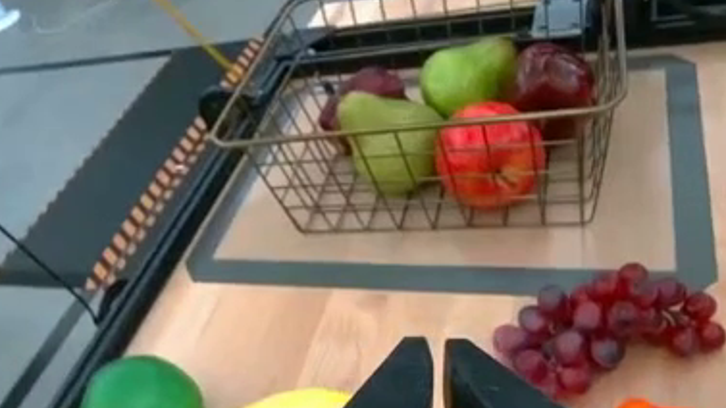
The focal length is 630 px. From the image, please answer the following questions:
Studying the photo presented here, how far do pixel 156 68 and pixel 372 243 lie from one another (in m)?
2.812

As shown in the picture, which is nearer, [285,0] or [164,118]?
[164,118]

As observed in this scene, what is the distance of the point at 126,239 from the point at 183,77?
108.2 cm

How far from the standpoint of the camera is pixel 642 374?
35.8 cm

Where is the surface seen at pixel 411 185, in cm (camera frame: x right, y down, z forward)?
(4.0, -1.4, 51.7)

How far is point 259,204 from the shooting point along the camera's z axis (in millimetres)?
586

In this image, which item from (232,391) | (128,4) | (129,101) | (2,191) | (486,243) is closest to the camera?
(232,391)

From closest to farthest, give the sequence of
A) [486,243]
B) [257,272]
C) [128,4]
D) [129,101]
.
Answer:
1. [486,243]
2. [257,272]
3. [129,101]
4. [128,4]

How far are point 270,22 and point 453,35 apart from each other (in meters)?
2.526

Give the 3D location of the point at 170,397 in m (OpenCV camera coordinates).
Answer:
(-0.120, 0.120, 0.380)

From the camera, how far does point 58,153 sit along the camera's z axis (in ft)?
8.769

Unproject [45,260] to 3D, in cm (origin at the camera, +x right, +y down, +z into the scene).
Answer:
(-107.2, 19.4, 210.9)

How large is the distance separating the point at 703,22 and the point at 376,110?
1.056ft

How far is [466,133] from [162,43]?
10.113 feet

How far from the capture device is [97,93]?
118.86 inches

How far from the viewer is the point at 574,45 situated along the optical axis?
2.004 ft

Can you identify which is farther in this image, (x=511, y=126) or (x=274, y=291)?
(x=274, y=291)

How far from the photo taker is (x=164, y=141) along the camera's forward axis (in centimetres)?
248.2

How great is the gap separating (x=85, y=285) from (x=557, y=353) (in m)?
1.878

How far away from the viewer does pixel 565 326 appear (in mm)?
362

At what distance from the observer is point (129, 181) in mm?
2331

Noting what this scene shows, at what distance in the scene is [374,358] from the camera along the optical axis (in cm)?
42.0

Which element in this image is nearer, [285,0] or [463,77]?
[463,77]
